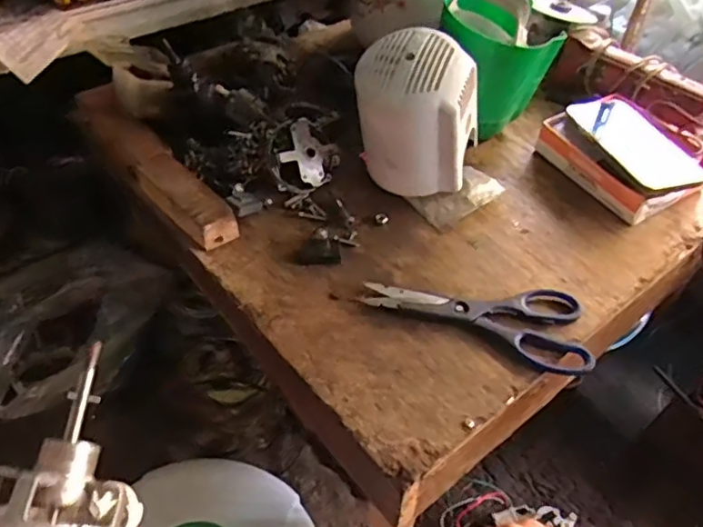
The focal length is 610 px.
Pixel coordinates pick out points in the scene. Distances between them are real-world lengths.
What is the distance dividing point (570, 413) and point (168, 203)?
0.608 m

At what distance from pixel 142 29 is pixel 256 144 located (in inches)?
9.83

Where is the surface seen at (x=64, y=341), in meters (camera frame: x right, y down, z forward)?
(-0.394, 0.107, 0.831)

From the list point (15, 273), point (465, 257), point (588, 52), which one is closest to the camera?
point (465, 257)

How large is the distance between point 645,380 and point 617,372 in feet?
0.131

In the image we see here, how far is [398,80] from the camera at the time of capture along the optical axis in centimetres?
56.7

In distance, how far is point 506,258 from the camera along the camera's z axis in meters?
0.619

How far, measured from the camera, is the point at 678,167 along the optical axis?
0.700m

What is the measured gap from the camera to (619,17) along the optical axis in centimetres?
98.6

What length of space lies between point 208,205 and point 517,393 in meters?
0.335

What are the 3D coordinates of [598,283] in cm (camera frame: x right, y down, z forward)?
(24.5, 1.9, 59.9)

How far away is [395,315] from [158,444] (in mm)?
414

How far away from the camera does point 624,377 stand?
92.1cm

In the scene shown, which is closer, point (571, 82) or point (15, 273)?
point (571, 82)

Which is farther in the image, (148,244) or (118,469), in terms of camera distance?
(148,244)

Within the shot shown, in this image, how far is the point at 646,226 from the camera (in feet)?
2.112

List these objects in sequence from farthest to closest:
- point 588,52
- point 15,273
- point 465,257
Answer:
point 15,273, point 588,52, point 465,257

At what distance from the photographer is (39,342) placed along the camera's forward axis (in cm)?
83.3

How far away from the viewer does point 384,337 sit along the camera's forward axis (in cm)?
54.1

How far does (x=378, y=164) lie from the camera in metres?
0.656

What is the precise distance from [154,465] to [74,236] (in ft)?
1.289

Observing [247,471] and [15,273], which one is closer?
[247,471]

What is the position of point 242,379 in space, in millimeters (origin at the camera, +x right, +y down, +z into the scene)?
(-145, 154, 802)
